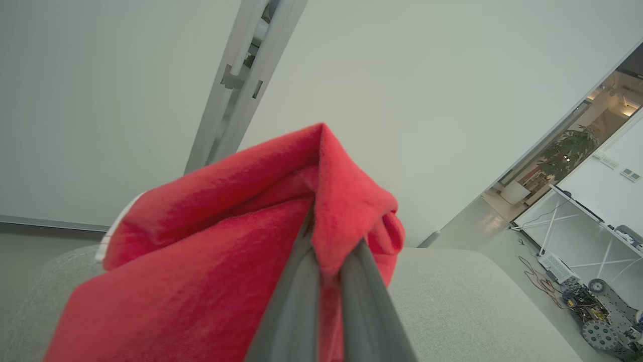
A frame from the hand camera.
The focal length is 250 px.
* **est. distance the point at (533, 286) to the seat @ (477, 302) (inches):** 90.3
* **depth to the seat @ (477, 302) (inches):** 19.5
* **camera-to-point at (498, 247) distance (inches):** 92.9
* **farther one between the point at (549, 127) and the point at (535, 263):** point at (535, 263)
* **depth at the point at (133, 75) (inches):** 14.3
* **straight-line distance the point at (535, 263) to the point at (498, 247) (inches):** 26.1
